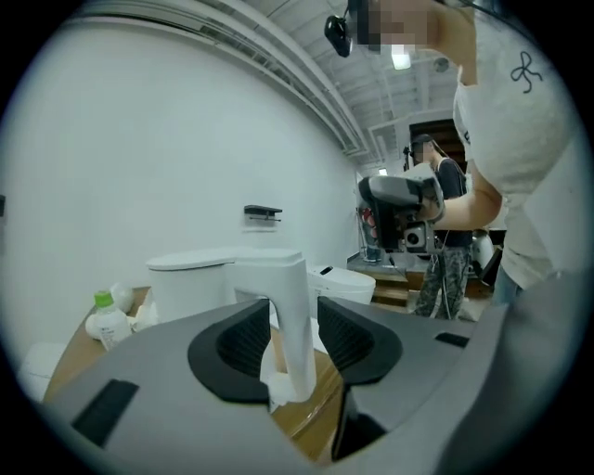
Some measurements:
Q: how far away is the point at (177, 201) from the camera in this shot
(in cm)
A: around 61.6 cm
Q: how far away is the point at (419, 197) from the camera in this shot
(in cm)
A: around 14.1 cm
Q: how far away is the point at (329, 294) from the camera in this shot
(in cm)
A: around 108.9 cm
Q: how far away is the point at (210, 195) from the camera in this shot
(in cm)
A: around 75.7 cm
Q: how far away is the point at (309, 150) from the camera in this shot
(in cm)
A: around 157.8 cm
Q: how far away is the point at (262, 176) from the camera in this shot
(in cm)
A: around 105.3 cm
